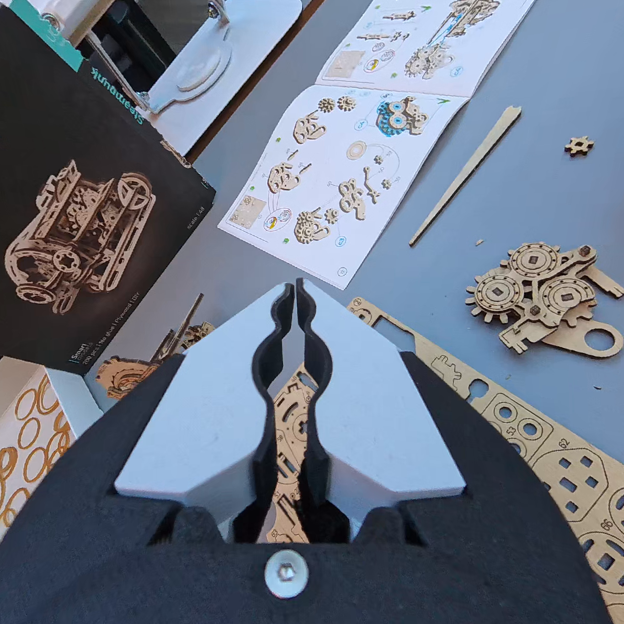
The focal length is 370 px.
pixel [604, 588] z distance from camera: 13.6 cm
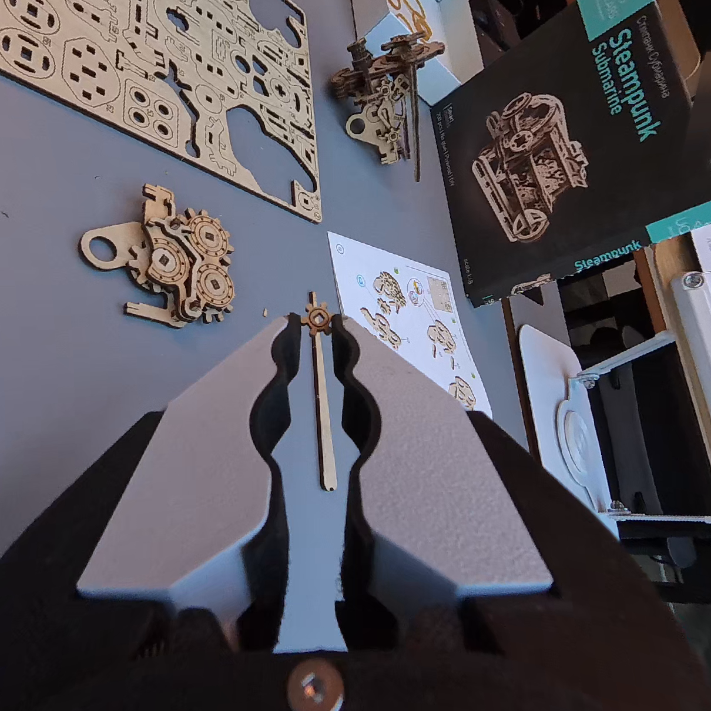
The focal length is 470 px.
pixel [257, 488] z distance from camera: 7.7 cm
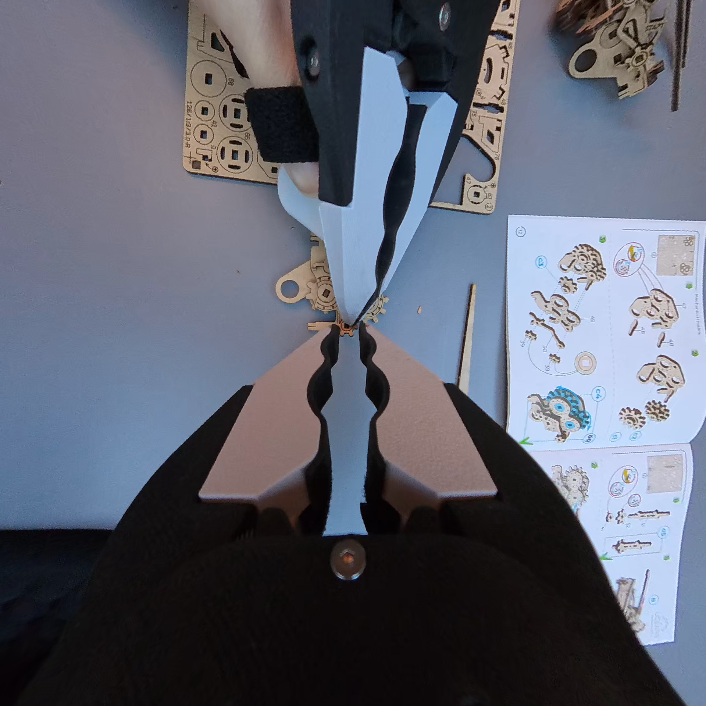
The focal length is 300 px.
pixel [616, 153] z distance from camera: 18.8 cm
